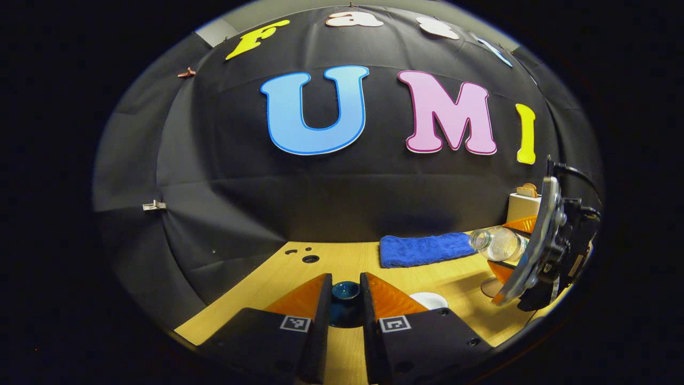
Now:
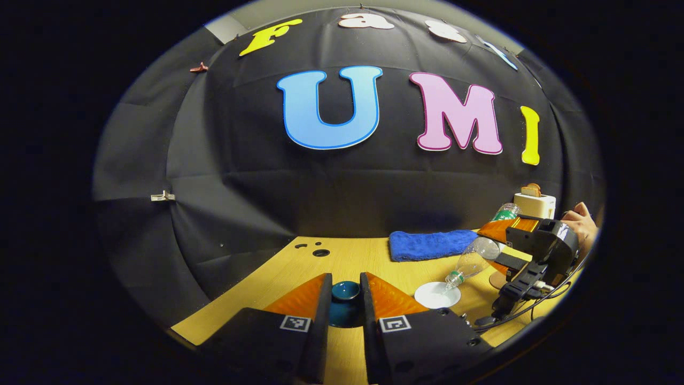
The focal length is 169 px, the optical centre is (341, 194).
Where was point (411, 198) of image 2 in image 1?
[401, 202]
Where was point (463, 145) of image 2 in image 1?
[454, 146]
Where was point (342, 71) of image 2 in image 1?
[327, 72]
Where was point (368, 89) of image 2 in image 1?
[354, 90]
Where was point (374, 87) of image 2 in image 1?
[360, 88]
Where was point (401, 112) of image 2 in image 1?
[389, 113]
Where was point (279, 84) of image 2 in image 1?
[263, 88]
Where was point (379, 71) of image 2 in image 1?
[366, 71]
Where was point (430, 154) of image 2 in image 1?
[421, 157]
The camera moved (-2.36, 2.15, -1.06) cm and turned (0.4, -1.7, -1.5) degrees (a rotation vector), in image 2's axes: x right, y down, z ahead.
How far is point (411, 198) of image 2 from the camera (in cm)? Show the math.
Match in image 1: (401, 202)
Lens distortion: small
Corrected for the turn = (401, 202) rotated by (-0.4, 1.7, 1.5) degrees = (406, 205)
Shift in y = 205 - 198 = 7 px, too small to triangulate
Depth ≈ 49.5 cm
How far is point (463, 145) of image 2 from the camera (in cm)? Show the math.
Match in image 1: (454, 146)
Lens distortion: too large to triangulate
Depth ≈ 41.1 cm
